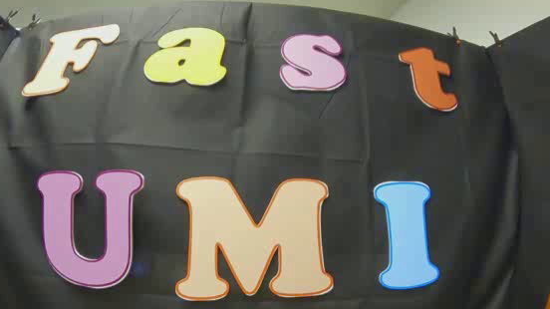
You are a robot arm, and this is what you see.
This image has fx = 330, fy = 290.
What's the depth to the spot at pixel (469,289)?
63.1cm.
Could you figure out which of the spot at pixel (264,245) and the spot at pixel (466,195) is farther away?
The spot at pixel (466,195).
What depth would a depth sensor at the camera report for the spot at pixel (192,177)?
65.3cm.
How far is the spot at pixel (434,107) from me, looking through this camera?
79.2cm.
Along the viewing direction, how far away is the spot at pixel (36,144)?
65.2cm.
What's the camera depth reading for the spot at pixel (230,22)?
80.2cm.
